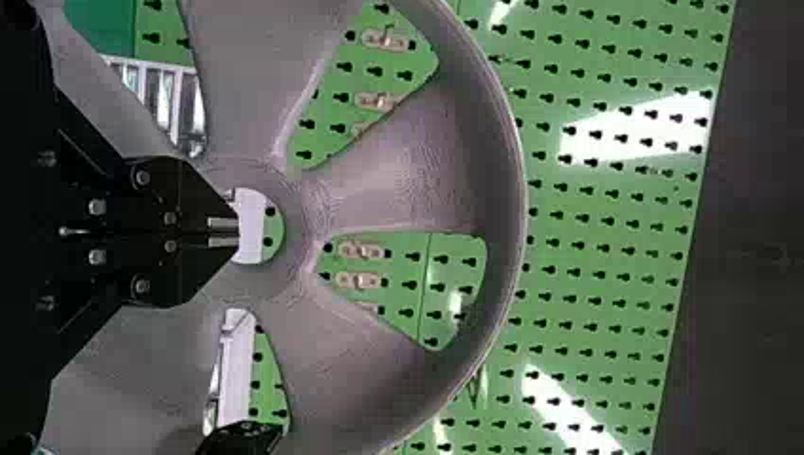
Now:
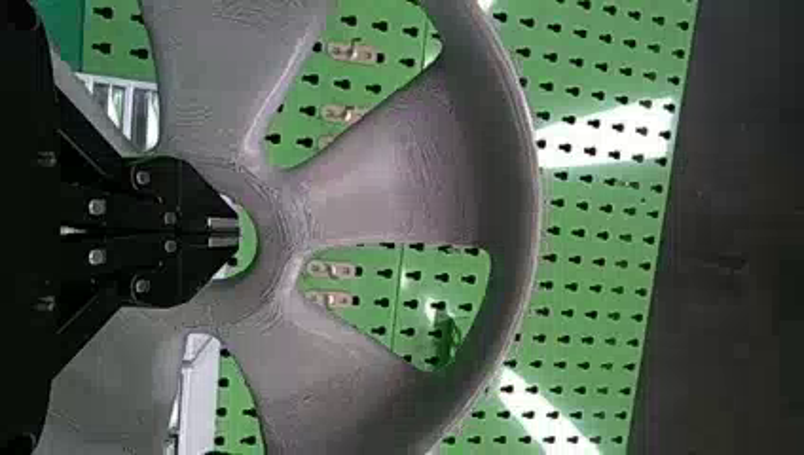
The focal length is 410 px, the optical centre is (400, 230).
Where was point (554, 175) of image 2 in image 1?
[584, 162]
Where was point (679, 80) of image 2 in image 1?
[717, 66]
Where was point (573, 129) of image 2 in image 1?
[604, 116]
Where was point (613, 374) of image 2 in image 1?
[640, 364]
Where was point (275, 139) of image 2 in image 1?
[310, 125]
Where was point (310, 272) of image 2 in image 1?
[340, 253]
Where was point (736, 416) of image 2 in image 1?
[773, 414]
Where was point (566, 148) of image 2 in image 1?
[596, 135]
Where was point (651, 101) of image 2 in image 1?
[687, 88]
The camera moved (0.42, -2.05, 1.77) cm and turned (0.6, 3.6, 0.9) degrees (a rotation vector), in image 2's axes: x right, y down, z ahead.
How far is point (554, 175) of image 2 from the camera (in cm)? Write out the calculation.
In image 1: (584, 162)
Lens distortion: small
With the camera's turn undone = (584, 162) rotated by (-0.6, -3.6, -0.9) degrees = (553, 165)
Shift in y = 165 - 175 = -10 px
Pixels from centre = 165 - 230 = -65 px
Depth = (focal length * move down - pixels from centre * move ahead) / shift = (410 * (-2.05) - (-65) * 1.77) / (-10) = (-840.5 - (-115.05)) / (-10) = -725.45 / (-10) = 72.5 cm
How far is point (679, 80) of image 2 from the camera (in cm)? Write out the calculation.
In image 1: (717, 66)
Lens distortion: small
With the camera's turn undone = (717, 66) rotated by (-0.6, -3.6, -0.9) degrees = (674, 74)
Shift in y = 74 - 80 = -6 px, too small to triangulate
Estimated depth: about 75.1 cm
